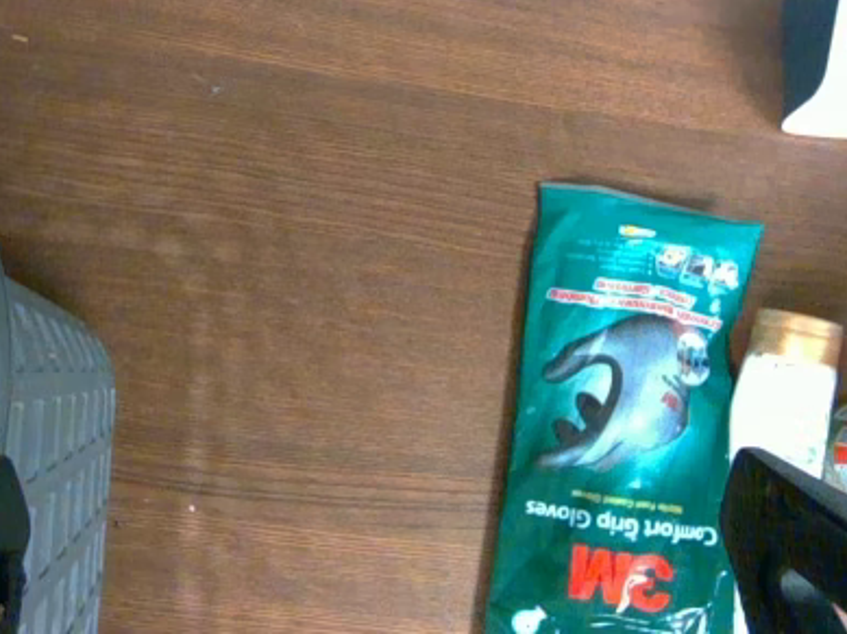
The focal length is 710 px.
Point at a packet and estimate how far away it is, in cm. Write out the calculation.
Pixel: (610, 565)
Opposite edges: (518, 407), (726, 430)
Size in pixels = sqrt((726 - 518)**2 + (430 - 407)**2) = 209 px
Physical size ~ 12.5 cm
Depth = focal length * physical size / size in pixels = 710 * 12.5 / 209 = 42.5 cm
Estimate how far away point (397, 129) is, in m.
0.46
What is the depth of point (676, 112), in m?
0.48
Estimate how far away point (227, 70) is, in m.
0.46
